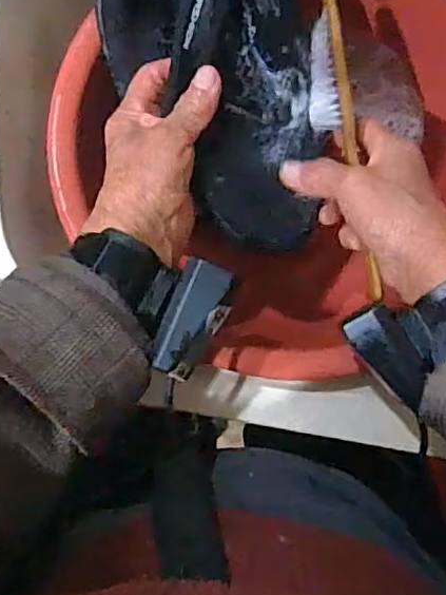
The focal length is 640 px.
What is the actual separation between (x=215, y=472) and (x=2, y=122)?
1.298ft

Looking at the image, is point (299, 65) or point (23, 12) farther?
point (23, 12)

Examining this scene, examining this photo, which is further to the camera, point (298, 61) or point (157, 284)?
point (298, 61)

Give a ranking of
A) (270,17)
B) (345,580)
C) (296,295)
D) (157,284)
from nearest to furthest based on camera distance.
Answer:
(345,580), (157,284), (270,17), (296,295)

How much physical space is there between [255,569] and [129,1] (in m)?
0.384

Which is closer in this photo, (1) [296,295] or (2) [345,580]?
(2) [345,580]

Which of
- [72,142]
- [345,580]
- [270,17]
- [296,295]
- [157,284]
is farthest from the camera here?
[296,295]

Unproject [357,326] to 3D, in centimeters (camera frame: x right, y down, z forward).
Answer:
(8.2, 1.6, 38.5)

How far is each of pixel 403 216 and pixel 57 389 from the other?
21.5 centimetres

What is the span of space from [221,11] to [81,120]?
142 mm

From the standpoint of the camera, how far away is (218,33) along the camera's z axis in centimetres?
41.2

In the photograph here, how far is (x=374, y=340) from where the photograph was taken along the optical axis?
38.4 centimetres

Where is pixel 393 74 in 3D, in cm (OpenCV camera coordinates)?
(15.0, -19.7, 53.7)

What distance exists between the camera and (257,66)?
0.428 m

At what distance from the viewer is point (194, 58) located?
0.408m

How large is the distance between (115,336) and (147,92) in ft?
0.578

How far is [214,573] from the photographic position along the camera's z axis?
0.318 meters

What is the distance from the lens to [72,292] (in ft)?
1.135

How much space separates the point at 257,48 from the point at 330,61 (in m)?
0.051

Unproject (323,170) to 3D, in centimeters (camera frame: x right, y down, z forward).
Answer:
(6.7, -8.5, 41.4)

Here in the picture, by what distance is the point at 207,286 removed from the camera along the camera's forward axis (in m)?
0.372

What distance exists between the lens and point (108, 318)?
1.144 ft

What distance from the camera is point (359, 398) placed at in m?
0.452
